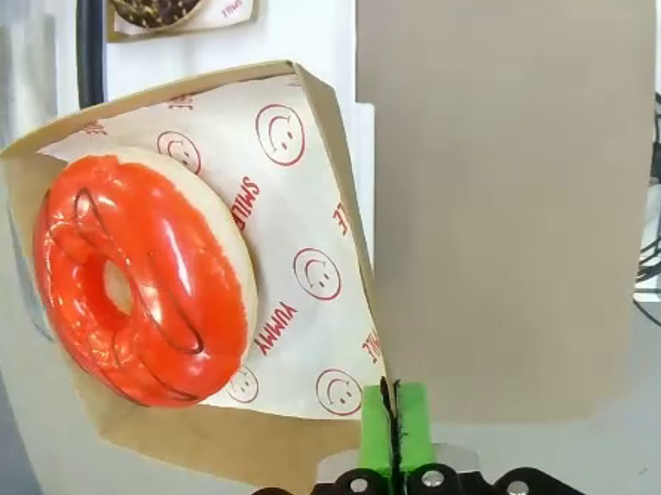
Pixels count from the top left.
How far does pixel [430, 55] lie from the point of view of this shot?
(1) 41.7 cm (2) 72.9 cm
1
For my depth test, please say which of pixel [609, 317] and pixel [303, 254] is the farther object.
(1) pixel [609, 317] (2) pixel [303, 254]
1
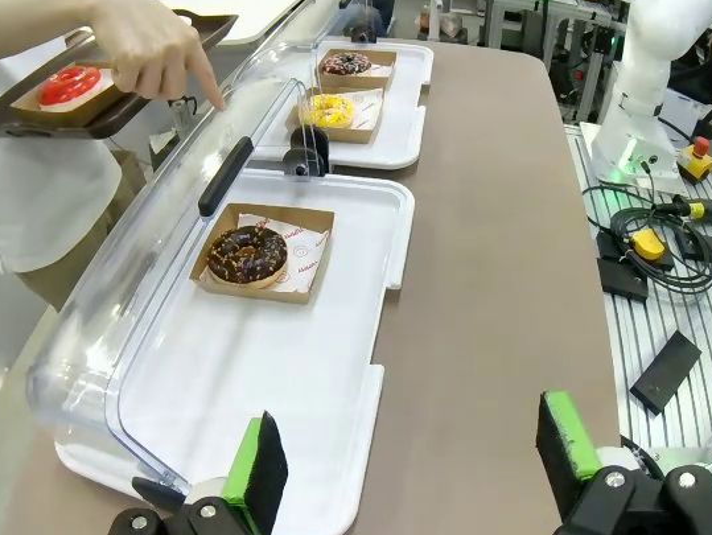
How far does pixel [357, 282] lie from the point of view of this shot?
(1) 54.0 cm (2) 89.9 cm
1
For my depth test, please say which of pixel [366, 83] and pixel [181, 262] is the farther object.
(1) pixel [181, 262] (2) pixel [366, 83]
2
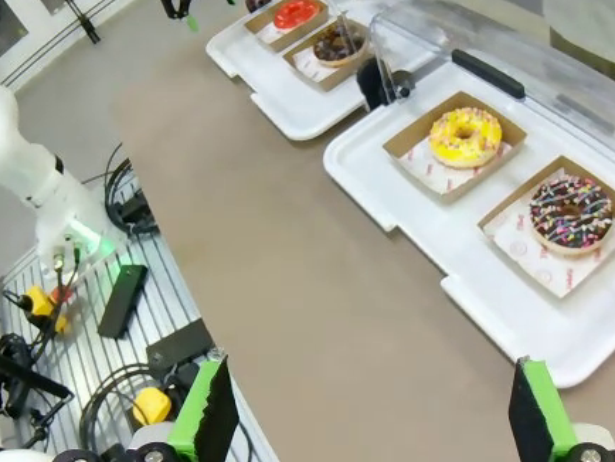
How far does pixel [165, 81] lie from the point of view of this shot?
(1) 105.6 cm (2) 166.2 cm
1
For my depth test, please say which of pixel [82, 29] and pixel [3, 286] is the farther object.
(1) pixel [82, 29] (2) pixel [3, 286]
1
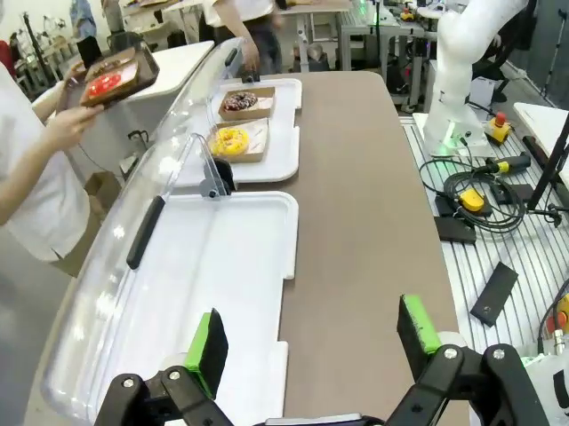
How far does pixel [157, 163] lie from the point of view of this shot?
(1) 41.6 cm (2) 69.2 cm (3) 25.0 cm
1
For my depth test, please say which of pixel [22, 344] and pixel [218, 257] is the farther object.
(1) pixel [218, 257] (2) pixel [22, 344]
2
